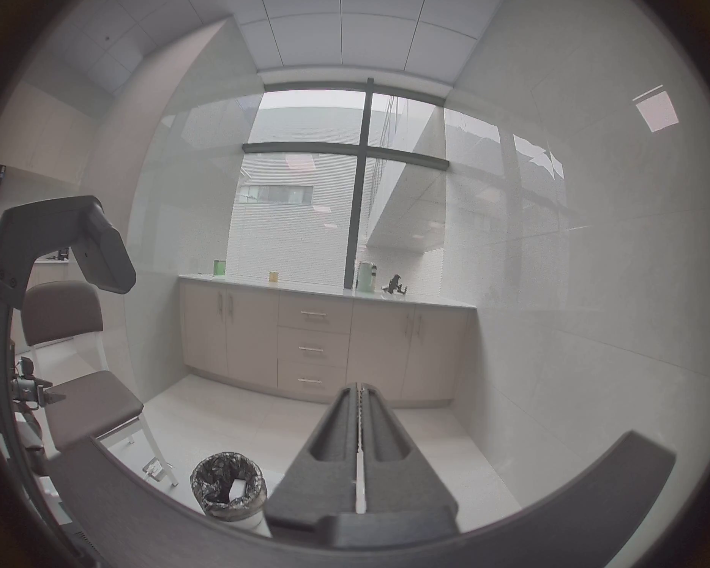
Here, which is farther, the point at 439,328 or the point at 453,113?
the point at 453,113

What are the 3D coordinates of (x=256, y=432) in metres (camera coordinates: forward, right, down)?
(0.867, -0.551, 0.829)

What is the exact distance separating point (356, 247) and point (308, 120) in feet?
4.616

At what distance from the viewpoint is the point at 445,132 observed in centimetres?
160.5

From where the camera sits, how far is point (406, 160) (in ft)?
5.258

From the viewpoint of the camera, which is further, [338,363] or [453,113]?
[453,113]

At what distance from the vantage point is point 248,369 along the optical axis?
116.6 cm

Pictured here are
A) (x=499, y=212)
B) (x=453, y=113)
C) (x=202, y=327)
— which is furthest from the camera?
(x=453, y=113)

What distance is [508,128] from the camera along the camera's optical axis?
77.9cm

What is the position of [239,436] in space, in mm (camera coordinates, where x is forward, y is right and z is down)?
(800, -625, 827)

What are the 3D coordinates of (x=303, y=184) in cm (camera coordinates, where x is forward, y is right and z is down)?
(165.4, -46.8, -90.8)

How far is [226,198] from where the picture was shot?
1498 mm

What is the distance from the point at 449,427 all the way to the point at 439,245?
1.472 metres

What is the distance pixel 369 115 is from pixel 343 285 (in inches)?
63.95

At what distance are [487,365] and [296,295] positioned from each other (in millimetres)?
1201

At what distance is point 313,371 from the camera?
3.842ft

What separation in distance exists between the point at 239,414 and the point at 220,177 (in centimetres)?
180.1

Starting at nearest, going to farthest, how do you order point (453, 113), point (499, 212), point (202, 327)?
point (499, 212) < point (202, 327) < point (453, 113)

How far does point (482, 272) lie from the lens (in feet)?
3.673

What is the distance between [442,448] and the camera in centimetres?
87.1

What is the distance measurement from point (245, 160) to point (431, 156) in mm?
1844

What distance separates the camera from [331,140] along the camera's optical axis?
1594 mm
